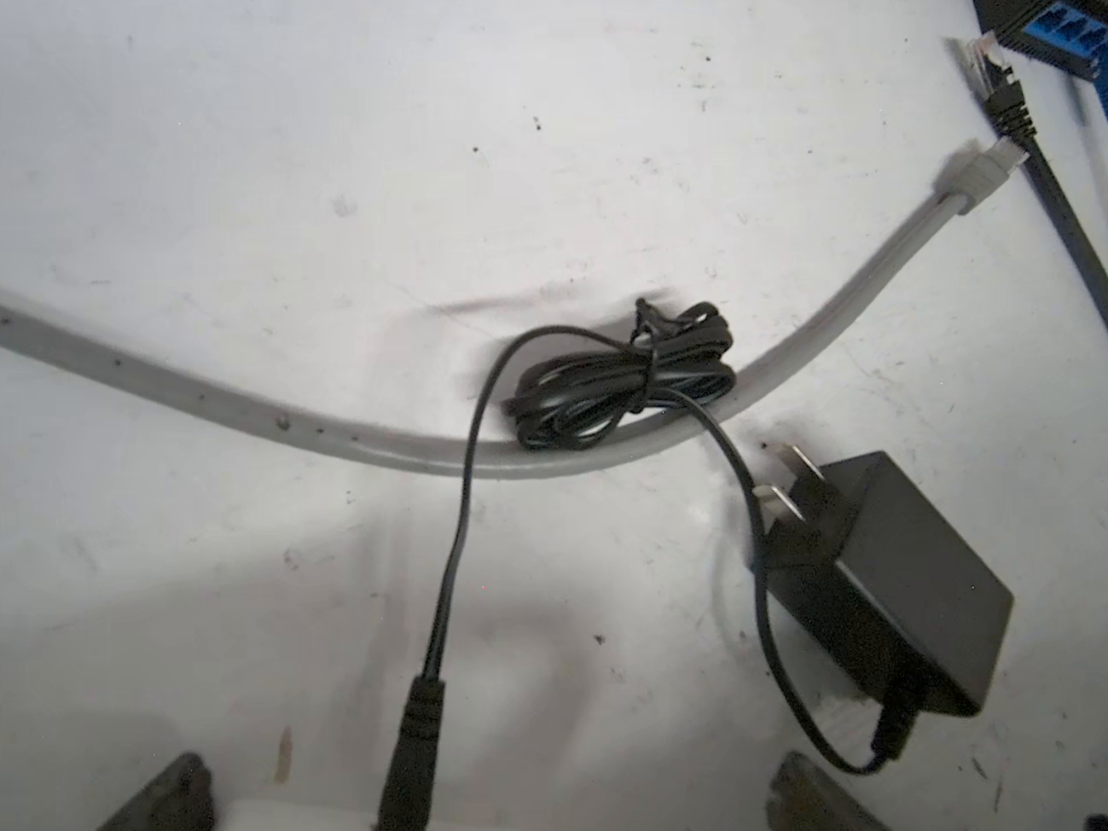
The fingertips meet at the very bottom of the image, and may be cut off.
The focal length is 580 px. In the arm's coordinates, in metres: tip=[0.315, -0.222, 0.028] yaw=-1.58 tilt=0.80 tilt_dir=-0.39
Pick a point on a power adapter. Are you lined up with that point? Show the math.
Power adapter: at (877, 576)
Spot straight below the gripper: (452, 761)
Offset right in the picture ≈ 0.088 m
Offset up in the picture ≈ 0.032 m
Picture right, in the arm's axes = (cos(yaw), sin(yaw)) = (cos(-1.58), sin(-1.58)) = (-0.009, -1.000)
Picture up, in the arm's axes = (-sin(yaw), cos(yaw)) = (1.000, -0.009)
Move = offset right * picture right + offset up * picture up = 0.088 * (-0.009, -1.000) + 0.032 * (1.000, -0.009) = (0.031, -0.088) m
New position = tip + move = (0.315, -0.222) + (0.031, -0.088) = (0.346, -0.310) m
Distance to move = sqrt(0.031^2 + (-0.088)^2) = 0.093 m
Lined up (within 0.02 m)? 0.093 >= 0.02, so no
